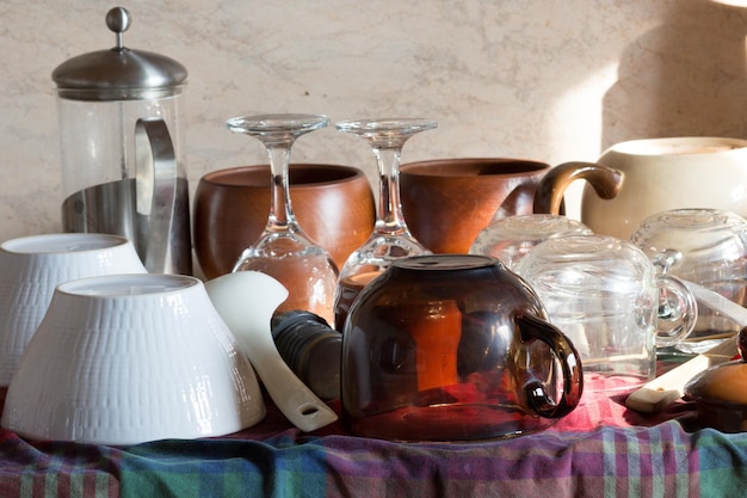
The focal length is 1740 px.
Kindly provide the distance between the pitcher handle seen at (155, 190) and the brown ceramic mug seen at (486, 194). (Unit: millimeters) Approximately 244 millimeters.
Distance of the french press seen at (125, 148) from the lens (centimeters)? Somewhere near 134.0 centimeters.
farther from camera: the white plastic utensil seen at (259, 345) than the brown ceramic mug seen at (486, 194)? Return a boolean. False
